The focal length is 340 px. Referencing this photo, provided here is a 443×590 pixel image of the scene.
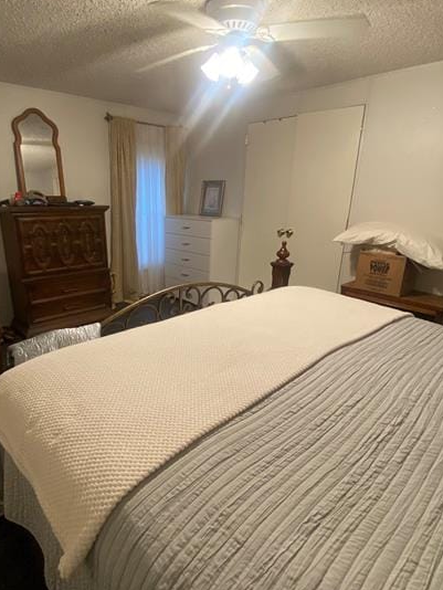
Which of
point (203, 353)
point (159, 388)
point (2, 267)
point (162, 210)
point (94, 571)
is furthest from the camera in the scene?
point (162, 210)

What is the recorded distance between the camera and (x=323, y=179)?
3299mm

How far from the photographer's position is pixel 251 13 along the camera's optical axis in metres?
1.64

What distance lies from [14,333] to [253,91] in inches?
130

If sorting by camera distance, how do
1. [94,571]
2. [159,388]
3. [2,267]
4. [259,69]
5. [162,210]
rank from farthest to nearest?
[162,210] → [2,267] → [259,69] → [159,388] → [94,571]

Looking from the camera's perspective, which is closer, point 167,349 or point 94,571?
point 94,571

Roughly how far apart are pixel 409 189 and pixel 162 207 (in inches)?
104

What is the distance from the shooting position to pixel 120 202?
12.3 ft

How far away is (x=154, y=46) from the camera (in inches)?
84.9

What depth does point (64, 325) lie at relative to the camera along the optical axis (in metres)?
3.12

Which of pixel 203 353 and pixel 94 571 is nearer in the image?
pixel 94 571

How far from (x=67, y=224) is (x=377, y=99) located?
290cm

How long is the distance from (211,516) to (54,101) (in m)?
3.80

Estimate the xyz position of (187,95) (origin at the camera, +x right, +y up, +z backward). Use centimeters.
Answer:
(-37, 202, -336)

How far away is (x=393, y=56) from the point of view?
2.52m

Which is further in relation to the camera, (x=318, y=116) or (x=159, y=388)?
(x=318, y=116)

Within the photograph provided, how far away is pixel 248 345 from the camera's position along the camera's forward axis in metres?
1.37

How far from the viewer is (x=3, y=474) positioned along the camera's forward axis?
46.7 inches

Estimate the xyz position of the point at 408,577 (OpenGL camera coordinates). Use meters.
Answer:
(0.31, -0.47, -0.61)

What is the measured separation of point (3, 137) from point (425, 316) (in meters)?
3.91

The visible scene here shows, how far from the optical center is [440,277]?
2892mm

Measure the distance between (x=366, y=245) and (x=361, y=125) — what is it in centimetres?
104

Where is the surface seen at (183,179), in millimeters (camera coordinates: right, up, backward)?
(-525, 1532, -4403)
